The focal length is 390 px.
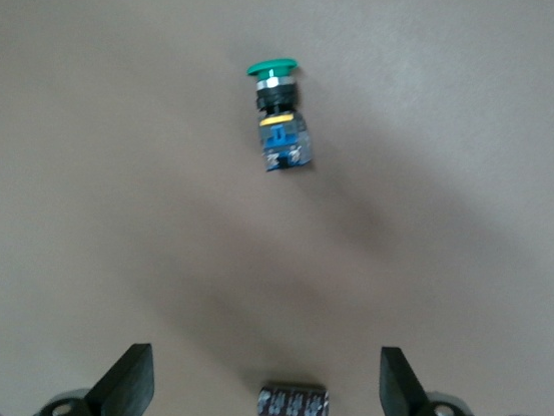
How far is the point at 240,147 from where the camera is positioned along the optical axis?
0.33 m

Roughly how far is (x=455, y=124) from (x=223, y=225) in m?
0.21

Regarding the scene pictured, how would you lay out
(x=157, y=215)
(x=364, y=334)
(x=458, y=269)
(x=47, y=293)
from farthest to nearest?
(x=47, y=293), (x=157, y=215), (x=364, y=334), (x=458, y=269)

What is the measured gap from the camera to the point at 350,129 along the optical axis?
30.3 cm

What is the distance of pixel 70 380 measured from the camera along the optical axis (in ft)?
1.45

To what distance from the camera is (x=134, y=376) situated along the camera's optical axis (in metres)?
0.13

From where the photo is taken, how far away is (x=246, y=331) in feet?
1.21

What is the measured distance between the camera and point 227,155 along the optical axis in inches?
13.19

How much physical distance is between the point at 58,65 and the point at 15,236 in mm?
185

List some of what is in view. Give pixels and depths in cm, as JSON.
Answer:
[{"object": "button", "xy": [277, 108], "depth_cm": 28.5}]

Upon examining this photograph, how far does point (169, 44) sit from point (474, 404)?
402 mm

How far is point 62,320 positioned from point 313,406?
0.930 feet

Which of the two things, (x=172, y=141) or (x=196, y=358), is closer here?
(x=172, y=141)

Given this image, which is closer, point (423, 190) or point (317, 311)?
point (423, 190)

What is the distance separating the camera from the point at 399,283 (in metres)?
0.32

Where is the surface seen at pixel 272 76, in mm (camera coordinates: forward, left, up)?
(281, 3, 94)

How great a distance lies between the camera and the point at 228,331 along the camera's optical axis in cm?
37.3

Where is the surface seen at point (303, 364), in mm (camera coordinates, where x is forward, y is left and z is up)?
(359, -25, -147)
